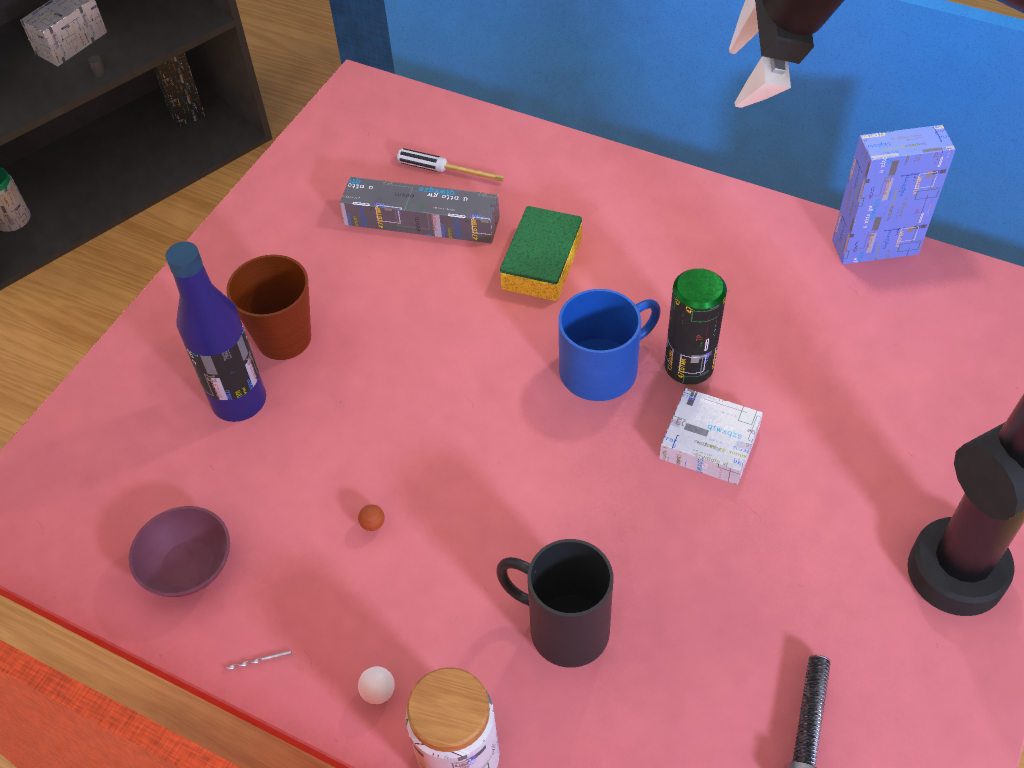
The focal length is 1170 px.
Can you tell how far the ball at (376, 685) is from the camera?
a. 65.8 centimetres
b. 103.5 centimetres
b. 103.5 centimetres

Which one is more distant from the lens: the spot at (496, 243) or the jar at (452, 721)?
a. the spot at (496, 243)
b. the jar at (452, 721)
a. the spot at (496, 243)

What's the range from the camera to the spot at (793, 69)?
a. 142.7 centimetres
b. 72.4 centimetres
a. 142.7 centimetres

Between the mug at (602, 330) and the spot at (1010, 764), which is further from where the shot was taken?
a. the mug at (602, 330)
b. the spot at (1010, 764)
a. the mug at (602, 330)

